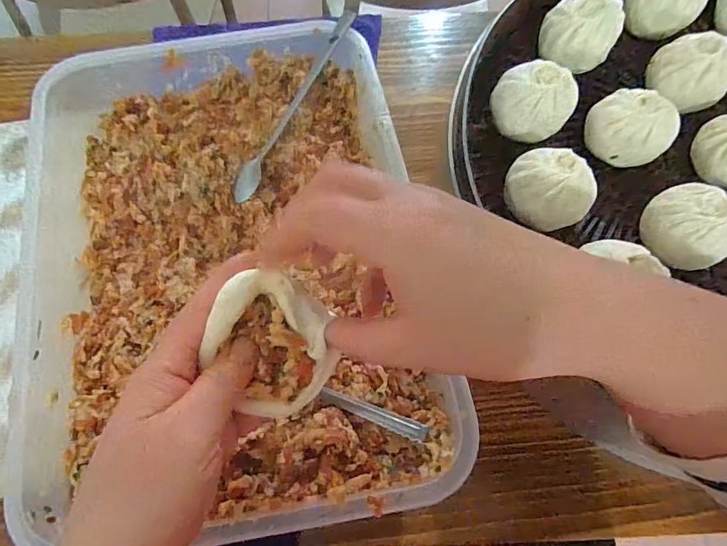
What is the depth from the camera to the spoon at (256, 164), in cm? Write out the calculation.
Edges: (346, 9), (236, 201)
Physical size parallel to the image plane ~ 18.4 cm
Apparent size = sqrt((346 - 236)**2 + (201 - 9)**2) = 221 px
Focal length ~ 450 px
Depth = focal length * physical size / apparent size = 450 * 18.4 / 221 = 37.5 cm
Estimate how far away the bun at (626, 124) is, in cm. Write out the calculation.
Edges: (583, 128), (680, 128)
Physical size parallel to the image plane ~ 8.2 cm
Apparent size = 680 - 583 = 97 px
Depth = focal length * physical size / apparent size = 450 * 8.2 / 97 = 38.0 cm
